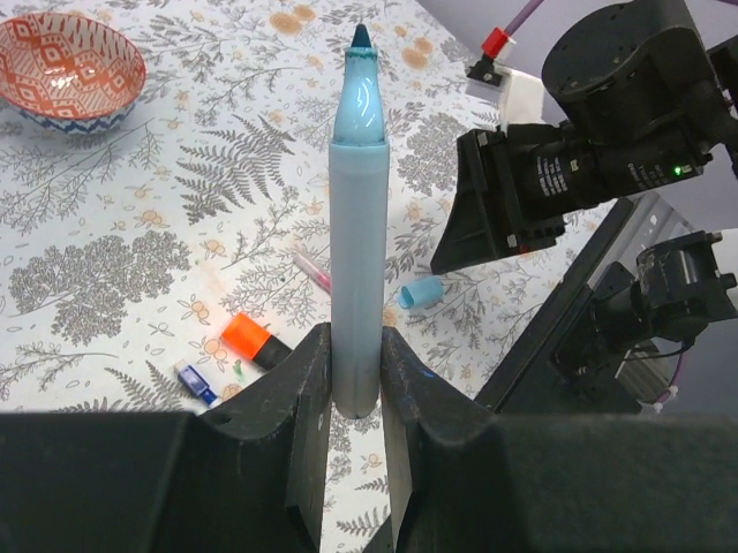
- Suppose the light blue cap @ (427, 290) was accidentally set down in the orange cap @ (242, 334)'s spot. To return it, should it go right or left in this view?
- right
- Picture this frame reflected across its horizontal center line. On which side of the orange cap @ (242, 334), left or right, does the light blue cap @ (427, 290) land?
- right
